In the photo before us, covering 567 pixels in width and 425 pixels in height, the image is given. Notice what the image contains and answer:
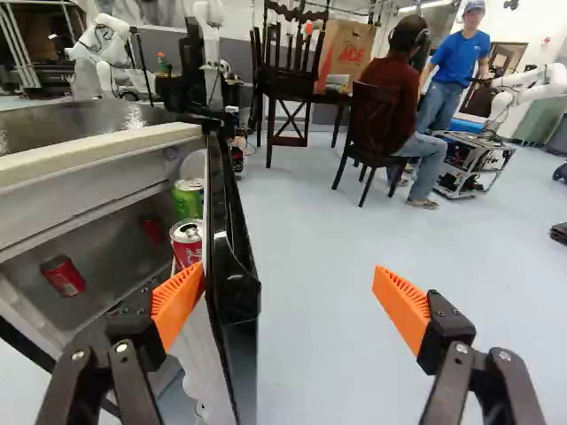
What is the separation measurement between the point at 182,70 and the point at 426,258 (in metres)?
2.881

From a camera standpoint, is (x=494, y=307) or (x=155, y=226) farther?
(x=494, y=307)

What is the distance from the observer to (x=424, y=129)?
2.194 meters

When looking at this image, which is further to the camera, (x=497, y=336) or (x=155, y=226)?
(x=497, y=336)

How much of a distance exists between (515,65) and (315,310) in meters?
6.680

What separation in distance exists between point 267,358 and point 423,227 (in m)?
1.559

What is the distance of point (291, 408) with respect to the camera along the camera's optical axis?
0.689 metres

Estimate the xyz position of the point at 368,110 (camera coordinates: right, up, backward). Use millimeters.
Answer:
(559, 823, -1544)

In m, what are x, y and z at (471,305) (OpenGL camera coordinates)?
(0.983, -0.458, -1.139)

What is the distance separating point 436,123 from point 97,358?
2900mm

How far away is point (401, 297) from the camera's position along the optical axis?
0.137 meters

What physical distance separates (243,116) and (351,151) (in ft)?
5.712

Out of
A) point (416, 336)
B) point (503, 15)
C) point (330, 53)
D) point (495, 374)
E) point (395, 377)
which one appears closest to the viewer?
point (495, 374)

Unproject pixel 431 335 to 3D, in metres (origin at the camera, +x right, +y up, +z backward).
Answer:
(0.074, -0.060, -0.110)

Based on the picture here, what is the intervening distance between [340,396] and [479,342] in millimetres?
751

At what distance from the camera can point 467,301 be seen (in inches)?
45.65

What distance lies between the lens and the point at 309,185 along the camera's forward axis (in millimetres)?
2079

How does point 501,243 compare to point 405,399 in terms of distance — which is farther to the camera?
point 501,243

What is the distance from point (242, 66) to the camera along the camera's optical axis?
2.877 meters

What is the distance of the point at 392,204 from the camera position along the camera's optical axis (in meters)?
1.959

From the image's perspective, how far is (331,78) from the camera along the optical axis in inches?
84.60

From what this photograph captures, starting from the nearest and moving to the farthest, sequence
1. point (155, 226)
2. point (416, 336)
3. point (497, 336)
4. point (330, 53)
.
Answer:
point (416, 336) → point (155, 226) → point (497, 336) → point (330, 53)

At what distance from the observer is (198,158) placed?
536 millimetres
